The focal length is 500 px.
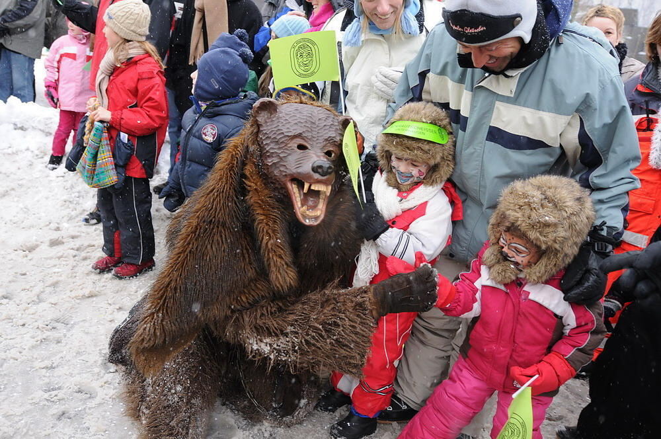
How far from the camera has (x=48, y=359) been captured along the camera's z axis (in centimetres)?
303

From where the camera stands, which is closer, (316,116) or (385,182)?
(316,116)

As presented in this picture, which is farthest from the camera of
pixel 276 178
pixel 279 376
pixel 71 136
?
pixel 71 136

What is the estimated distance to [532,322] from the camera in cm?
224

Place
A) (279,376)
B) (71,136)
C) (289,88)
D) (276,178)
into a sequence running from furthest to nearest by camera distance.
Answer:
(71,136), (289,88), (279,376), (276,178)

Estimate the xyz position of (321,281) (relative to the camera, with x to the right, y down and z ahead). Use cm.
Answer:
(-4, 28, 220)

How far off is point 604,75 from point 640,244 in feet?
4.48

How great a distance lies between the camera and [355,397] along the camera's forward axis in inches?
102

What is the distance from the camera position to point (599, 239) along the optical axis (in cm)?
211

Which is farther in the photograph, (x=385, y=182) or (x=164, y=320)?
(x=385, y=182)

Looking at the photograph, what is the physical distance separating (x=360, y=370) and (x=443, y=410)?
0.65 meters

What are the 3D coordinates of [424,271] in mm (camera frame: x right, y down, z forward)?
(375, 206, 1983)

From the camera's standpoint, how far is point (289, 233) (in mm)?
2062

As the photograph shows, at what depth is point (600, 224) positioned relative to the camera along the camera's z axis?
2.10 m

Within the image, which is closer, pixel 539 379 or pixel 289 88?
pixel 539 379

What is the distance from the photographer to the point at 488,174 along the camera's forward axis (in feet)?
7.68

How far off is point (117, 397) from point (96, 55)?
3281mm

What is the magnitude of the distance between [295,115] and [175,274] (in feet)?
2.63

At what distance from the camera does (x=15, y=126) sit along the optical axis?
630cm

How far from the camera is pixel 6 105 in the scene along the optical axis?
6.38 metres

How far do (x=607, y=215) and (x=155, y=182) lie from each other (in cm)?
473

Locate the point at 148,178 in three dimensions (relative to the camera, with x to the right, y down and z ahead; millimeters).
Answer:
(-1514, -338, 4145)

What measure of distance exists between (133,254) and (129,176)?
0.64 meters
